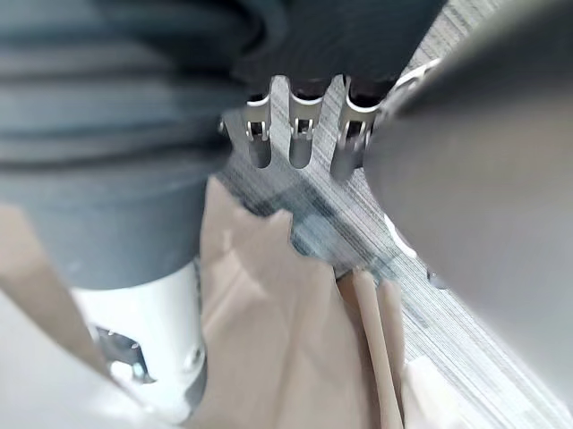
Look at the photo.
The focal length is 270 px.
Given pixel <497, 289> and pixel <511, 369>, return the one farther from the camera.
pixel <511, 369>
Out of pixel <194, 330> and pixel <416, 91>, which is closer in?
pixel <194, 330>
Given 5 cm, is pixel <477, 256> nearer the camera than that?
no
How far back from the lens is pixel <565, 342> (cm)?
7.1 cm
